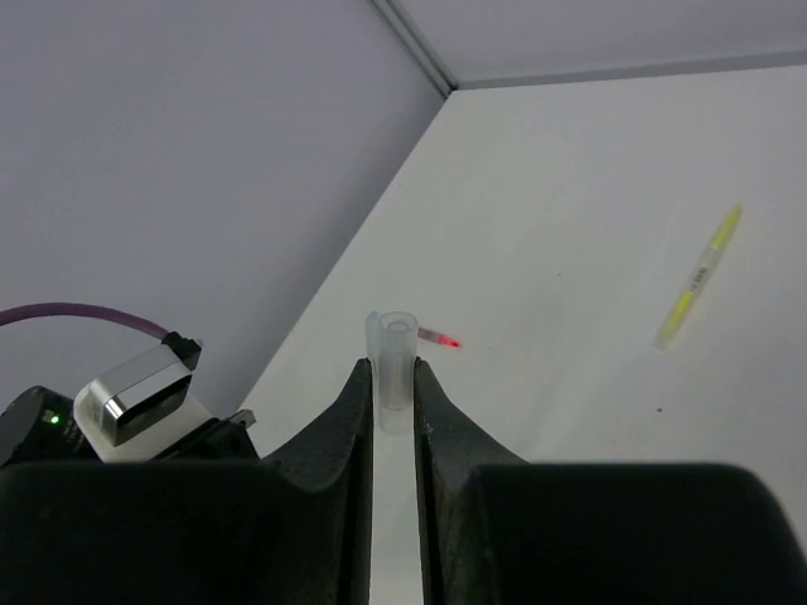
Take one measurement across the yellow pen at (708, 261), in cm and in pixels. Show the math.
True size ≈ 14.6 cm
Endpoints: (661, 347), (740, 204)
Size in the image = √((740 - 661)² + (347 - 204)²) = 163 px
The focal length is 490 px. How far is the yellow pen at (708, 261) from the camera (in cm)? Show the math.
Depth = focal length × true size / size in the image = 490 × 14.6 / 163 = 43.9 cm
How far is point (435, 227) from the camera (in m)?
0.681
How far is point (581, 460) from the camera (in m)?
0.407
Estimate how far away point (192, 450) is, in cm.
26.7
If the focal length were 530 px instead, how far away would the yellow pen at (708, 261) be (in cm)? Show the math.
Depth = focal length × true size / size in the image = 530 × 14.6 / 163 = 47.5 cm
